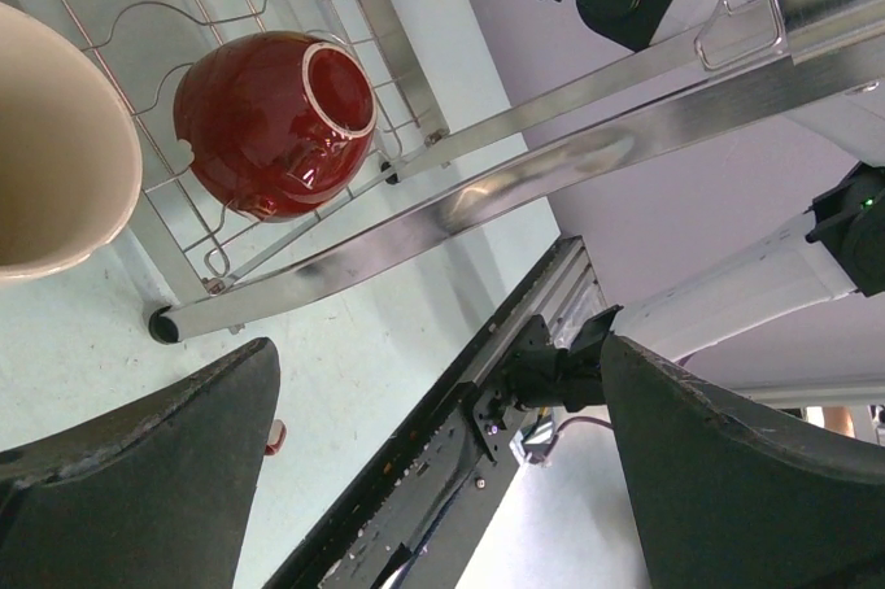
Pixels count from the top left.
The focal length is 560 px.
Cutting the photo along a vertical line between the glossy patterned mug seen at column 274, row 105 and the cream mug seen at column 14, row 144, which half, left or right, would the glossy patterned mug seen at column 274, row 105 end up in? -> right
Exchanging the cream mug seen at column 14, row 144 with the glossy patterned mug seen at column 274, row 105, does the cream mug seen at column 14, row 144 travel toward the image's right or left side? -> right
